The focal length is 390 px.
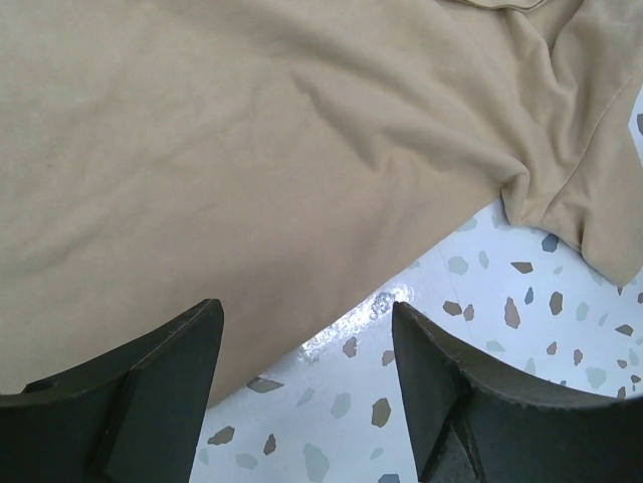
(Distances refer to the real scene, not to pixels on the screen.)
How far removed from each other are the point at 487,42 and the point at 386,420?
246 millimetres

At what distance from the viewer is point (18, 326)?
0.551 feet

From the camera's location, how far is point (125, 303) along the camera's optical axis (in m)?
0.181

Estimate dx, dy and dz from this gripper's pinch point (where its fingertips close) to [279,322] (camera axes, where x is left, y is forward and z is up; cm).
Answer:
(1.7, 5.5, -1.6)

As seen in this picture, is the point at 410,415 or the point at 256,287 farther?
the point at 256,287

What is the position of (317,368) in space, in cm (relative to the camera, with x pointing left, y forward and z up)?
(0.5, 21.1, -6.7)

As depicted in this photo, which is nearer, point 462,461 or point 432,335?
point 462,461

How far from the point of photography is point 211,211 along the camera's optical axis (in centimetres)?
19.5

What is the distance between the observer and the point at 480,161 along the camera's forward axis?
9.72 inches

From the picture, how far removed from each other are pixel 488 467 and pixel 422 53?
0.234 meters

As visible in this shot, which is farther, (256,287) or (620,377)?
(620,377)

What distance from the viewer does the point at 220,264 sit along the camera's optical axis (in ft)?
0.640

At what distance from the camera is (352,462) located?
214 mm

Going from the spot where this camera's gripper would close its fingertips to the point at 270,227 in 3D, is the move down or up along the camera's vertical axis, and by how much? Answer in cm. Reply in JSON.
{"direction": "up", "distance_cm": 3.3}

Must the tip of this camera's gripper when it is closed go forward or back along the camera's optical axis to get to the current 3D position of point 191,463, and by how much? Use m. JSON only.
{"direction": "back", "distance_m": 0.033}

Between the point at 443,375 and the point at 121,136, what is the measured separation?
17.7cm

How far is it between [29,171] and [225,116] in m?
0.091

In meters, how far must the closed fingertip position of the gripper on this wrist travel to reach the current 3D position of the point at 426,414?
0.061

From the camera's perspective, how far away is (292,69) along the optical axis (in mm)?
212

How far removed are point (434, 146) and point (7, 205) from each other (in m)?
0.219

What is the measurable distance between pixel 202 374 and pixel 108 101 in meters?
0.139

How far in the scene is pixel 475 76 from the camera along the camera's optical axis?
0.244m

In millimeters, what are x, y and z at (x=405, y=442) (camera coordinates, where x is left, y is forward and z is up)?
(-45, 225, -114)

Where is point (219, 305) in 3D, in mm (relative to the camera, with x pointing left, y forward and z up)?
(40, 146, -23)

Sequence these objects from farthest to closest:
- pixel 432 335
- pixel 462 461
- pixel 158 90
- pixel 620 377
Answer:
pixel 620 377 → pixel 158 90 → pixel 432 335 → pixel 462 461

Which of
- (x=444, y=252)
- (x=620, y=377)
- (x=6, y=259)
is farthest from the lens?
(x=620, y=377)

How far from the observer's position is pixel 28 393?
0.064m
